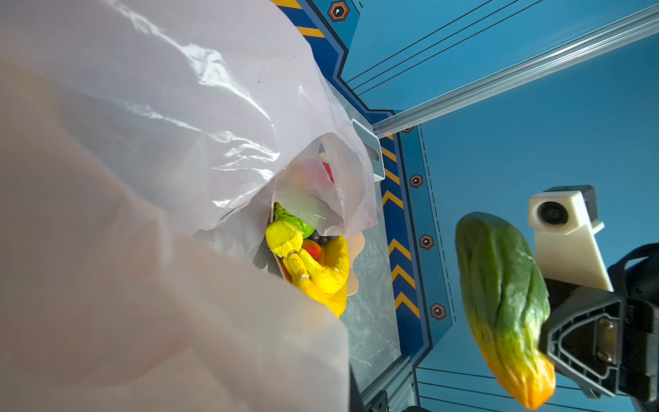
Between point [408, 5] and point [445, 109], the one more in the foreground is point [408, 5].
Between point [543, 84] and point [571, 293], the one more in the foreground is point [571, 293].
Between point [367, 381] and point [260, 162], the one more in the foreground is point [260, 162].
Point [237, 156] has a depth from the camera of 0.109 metres.
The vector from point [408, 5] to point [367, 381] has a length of 0.769 metres.
